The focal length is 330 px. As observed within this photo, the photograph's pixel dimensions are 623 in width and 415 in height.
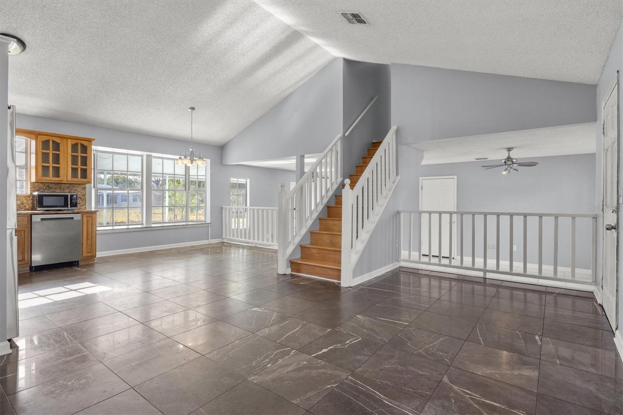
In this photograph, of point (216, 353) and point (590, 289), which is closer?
point (216, 353)

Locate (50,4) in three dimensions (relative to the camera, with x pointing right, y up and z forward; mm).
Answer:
(-2765, 2151, 3467)

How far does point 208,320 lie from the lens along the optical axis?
297cm

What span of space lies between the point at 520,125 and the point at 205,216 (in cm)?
695

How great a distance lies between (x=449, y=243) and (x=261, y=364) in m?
3.63

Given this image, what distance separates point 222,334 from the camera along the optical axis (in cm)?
267

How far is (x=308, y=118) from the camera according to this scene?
6492 millimetres

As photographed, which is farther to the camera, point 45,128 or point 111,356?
point 45,128

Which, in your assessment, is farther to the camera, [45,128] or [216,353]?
[45,128]

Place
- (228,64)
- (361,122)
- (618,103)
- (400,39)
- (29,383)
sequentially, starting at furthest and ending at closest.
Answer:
(361,122)
(228,64)
(400,39)
(618,103)
(29,383)

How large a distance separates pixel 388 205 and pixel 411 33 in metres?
2.37

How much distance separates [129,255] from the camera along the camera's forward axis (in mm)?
6453

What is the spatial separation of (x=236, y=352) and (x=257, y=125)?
6.00m

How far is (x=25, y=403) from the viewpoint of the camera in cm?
176

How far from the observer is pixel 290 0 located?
3.70 m

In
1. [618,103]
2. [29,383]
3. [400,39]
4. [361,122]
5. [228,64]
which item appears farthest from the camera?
[361,122]

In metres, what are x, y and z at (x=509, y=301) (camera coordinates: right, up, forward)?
(2.16, -1.03, 3.57)

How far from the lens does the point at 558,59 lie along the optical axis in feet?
10.6

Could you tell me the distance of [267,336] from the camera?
2611 mm

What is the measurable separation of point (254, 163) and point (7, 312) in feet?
21.8

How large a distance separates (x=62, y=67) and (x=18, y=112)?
5.67ft

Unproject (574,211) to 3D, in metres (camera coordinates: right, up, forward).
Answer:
(5.35, -0.08, 6.66)

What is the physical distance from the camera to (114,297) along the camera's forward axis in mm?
3707
